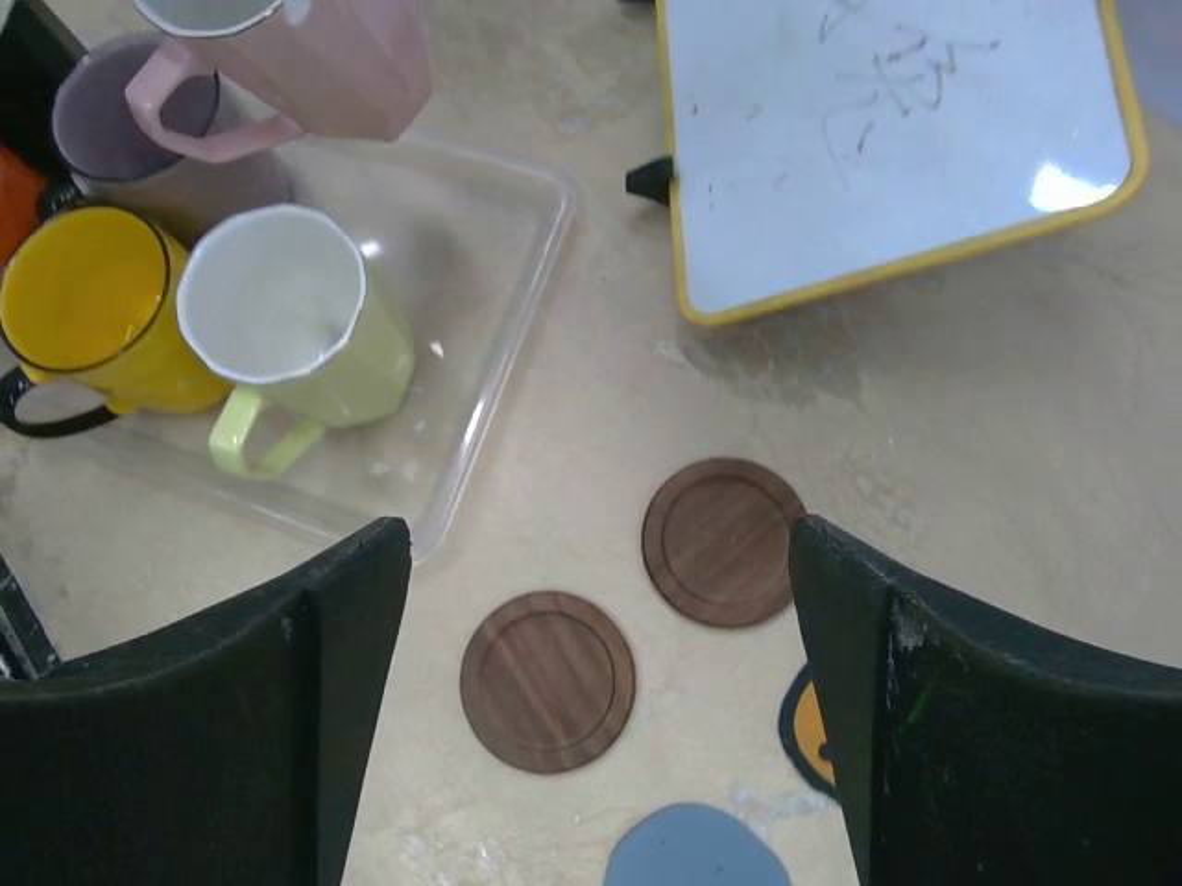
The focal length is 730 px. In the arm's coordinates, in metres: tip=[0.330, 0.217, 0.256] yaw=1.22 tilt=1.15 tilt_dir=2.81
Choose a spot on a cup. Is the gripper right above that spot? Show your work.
Cup: at (87, 287)
Going straight down, the gripper lands at: (620, 598)
Gap right in the picture: about -0.263 m
Gap up in the picture: about 0.148 m
Picture right, in the arm's axes = (cos(yaw), sin(yaw)) = (cos(1.22), sin(1.22)) = (0.344, 0.939)
Picture up, in the arm's axes = (-sin(yaw), cos(yaw)) = (-0.939, 0.344)
Move = gap right * picture right + gap up * picture up = -0.263 * (0.344, 0.939) + 0.148 * (-0.939, 0.344) = (-0.229, -0.196) m
Target = tip + move = (0.330, 0.217) + (-0.229, -0.196) = (0.101, 0.021) m
Distance to move = sqrt((-0.229)^2 + (-0.196)^2) = 0.301 m
Lined up (within 0.02 m)? 0.301 >= 0.02, so no
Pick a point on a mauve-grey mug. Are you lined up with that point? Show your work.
Mauve-grey mug: at (120, 167)
Going straight down, the gripper lands at: (620, 598)
Gap right in the picture: about -0.262 m
Gap up in the picture: about 0.220 m
Picture right, in the arm's axes = (cos(yaw), sin(yaw)) = (cos(1.22), sin(1.22)) = (0.344, 0.939)
Picture up, in the arm's axes = (-sin(yaw), cos(yaw)) = (-0.939, 0.344)
Move = gap right * picture right + gap up * picture up = -0.262 * (0.344, 0.939) + 0.220 * (-0.939, 0.344) = (-0.297, -0.170) m
Target = tip + move = (0.330, 0.217) + (-0.297, -0.170) = (0.033, 0.047) m
Distance to move = sqrt((-0.297)^2 + (-0.170)^2) = 0.342 m
Lined up (within 0.02 m)? 0.342 >= 0.02, so no
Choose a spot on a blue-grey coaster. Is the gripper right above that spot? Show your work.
Blue-grey coaster: at (687, 844)
Going straight down, the gripper lands at: (620, 598)
Gap right in the picture: about 0.032 m
Gap up in the picture: about -0.119 m
Picture right, in the arm's axes = (cos(yaw), sin(yaw)) = (cos(1.22), sin(1.22)) = (0.344, 0.939)
Picture up, in the arm's axes = (-sin(yaw), cos(yaw)) = (-0.939, 0.344)
Move = gap right * picture right + gap up * picture up = 0.032 * (0.344, 0.939) + (-0.119) * (-0.939, 0.344) = (0.123, -0.011) m
Target = tip + move = (0.330, 0.217) + (0.123, -0.011) = (0.453, 0.206) m
Distance to move = sqrt(0.123^2 + (-0.011)^2) = 0.123 m
Lined up (within 0.02 m)? 0.123 >= 0.02, so no
